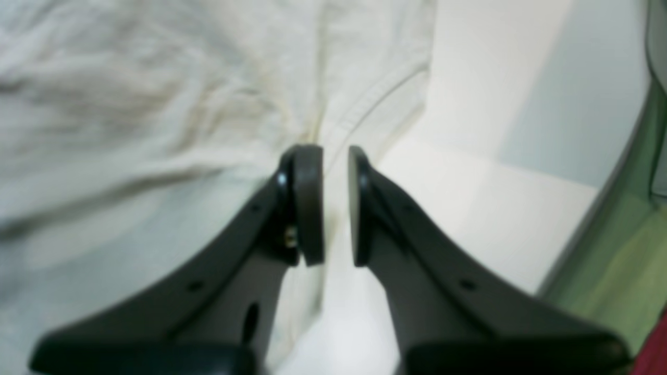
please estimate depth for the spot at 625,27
The depth is 0.226 m.
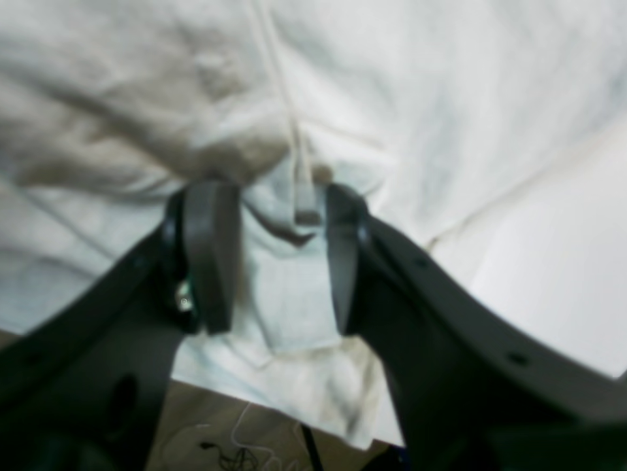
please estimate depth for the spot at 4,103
The depth is 0.102 m.
